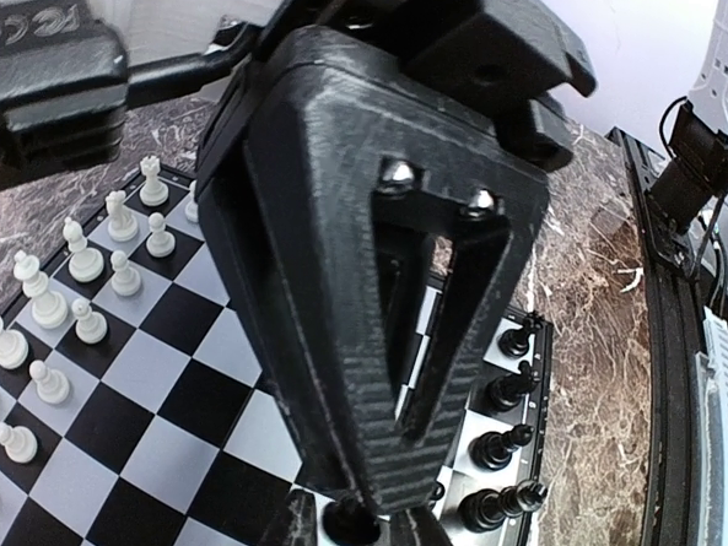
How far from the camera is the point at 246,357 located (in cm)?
18.4

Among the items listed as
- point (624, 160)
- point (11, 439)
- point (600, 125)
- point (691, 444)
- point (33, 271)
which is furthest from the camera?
point (600, 125)

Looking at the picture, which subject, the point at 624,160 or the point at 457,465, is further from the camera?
the point at 624,160

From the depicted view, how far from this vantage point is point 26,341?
0.153m

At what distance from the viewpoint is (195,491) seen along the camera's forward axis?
14.2 cm

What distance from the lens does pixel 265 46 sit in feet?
0.253

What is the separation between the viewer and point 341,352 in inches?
2.57

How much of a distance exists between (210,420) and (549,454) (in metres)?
0.177

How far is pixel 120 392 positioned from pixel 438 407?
14.7 centimetres

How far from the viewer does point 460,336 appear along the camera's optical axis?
8.1 cm

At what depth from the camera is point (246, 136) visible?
3.01 inches

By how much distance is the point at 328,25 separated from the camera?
0.066 meters

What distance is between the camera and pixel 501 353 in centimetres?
21.8

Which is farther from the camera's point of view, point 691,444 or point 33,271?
point 691,444

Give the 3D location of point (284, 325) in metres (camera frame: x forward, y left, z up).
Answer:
(0.083, 0.016, -0.011)

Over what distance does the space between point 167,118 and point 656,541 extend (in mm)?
471

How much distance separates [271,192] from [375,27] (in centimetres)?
3.5

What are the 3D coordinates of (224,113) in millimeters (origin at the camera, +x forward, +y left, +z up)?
(93, 33, 39)

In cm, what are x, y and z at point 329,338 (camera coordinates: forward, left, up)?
(6.5, 0.5, -1.0)

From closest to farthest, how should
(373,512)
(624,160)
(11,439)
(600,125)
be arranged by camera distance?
(373,512) < (11,439) < (624,160) < (600,125)

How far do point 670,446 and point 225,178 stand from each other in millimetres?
310

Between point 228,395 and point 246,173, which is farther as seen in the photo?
point 228,395

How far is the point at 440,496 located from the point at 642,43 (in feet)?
2.117
